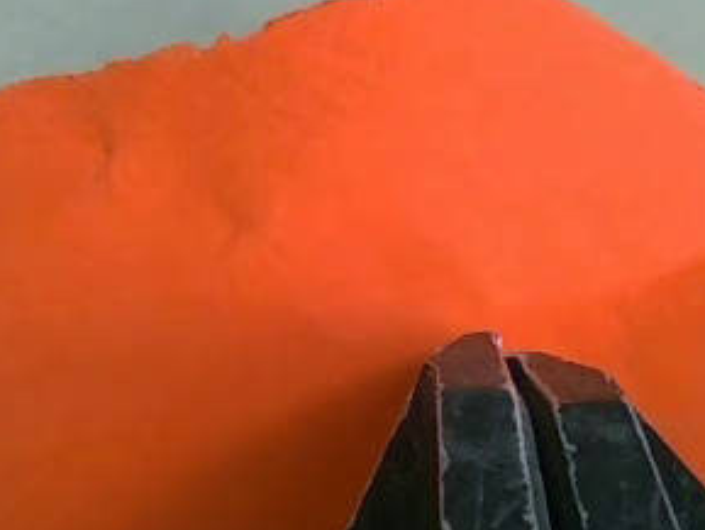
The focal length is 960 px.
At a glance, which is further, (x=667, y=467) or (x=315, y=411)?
(x=315, y=411)

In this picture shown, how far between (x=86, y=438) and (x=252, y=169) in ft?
0.125

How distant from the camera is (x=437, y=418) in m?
0.072

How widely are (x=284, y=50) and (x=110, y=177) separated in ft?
0.097

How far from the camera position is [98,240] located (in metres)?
0.115

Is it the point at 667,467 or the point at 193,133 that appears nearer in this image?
the point at 667,467

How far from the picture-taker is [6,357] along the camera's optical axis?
0.352 feet

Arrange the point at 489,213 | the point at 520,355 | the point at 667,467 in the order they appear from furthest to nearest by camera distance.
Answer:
the point at 489,213 > the point at 520,355 > the point at 667,467

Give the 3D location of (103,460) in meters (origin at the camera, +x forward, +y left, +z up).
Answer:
(0.101, 0.025, -0.020)

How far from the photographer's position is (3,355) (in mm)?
107

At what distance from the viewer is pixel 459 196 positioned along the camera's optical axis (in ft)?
0.390

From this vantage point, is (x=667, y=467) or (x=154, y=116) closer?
(x=667, y=467)

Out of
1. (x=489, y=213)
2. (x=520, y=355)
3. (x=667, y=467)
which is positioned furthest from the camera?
(x=489, y=213)

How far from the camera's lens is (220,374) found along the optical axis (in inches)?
4.12

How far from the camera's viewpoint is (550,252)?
0.116 m

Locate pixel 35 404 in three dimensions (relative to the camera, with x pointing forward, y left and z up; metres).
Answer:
(0.104, 0.033, -0.015)

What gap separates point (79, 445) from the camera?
10.1 centimetres

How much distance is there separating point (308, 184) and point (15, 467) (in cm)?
4.6

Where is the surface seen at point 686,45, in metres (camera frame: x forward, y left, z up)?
(0.143, -0.052, 0.034)

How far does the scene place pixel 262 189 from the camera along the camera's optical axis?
0.389 ft

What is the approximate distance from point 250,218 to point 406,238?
0.019 m

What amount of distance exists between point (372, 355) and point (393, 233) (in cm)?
1.7
